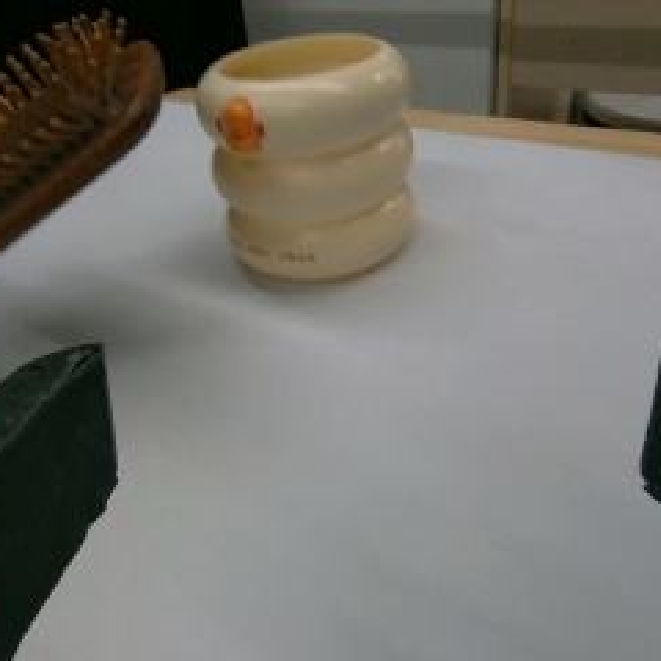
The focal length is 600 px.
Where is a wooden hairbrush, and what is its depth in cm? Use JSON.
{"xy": [31, 136], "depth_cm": 21.8}
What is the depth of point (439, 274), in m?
0.300
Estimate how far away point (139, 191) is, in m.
0.433
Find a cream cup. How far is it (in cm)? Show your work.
Position in the image: (298, 95)
Edges: (196, 107), (410, 84)
Span in the image = sqrt((410 - 196)**2 + (107 - 84)**2) = 215 px
Actual span ~ 9.8 cm
Depth = focal length * actual span / span in the image = 600 * 9.8 / 215 = 27.3 cm
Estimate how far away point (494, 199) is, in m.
0.357
